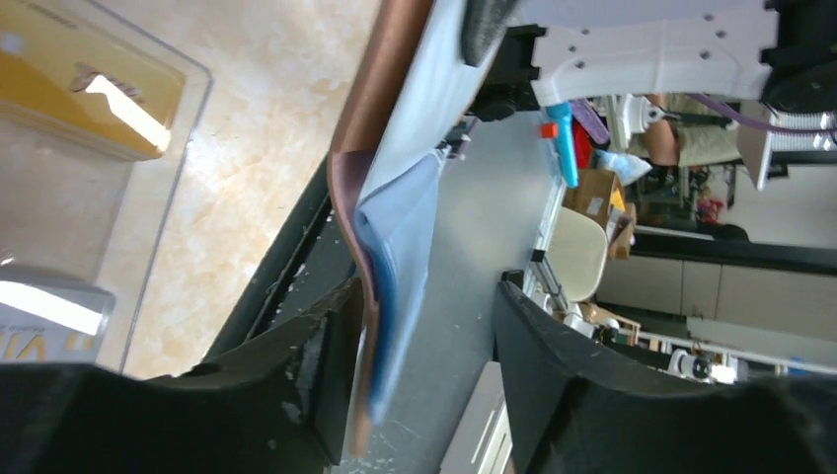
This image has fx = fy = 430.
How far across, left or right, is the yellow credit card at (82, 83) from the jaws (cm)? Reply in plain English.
The lateral offset of the yellow credit card at (82, 83) from the gripper fingertips is 17.6 cm to the left.
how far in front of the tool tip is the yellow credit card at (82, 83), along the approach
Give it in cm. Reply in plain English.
The approach depth from the fingertips to the yellow credit card at (82, 83) is about 11.7 cm.
